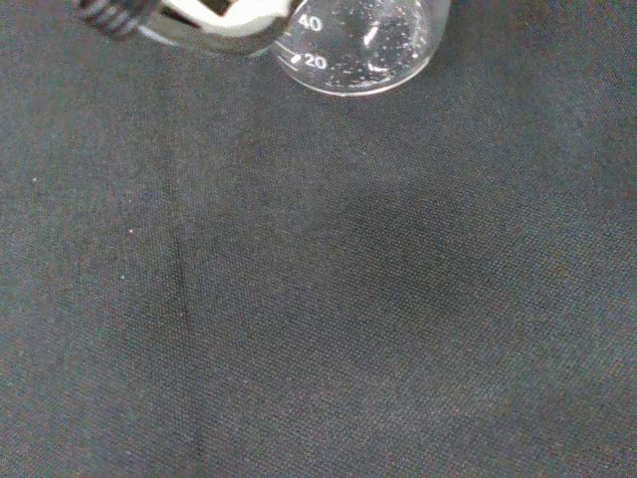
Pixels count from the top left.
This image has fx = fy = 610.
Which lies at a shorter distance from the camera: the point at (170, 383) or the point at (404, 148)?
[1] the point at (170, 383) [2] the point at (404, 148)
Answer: [1] the point at (170, 383)
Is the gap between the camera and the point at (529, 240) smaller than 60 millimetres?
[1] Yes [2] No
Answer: [2] No
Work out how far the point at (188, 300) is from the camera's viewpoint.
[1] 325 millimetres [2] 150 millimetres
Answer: [2] 150 millimetres
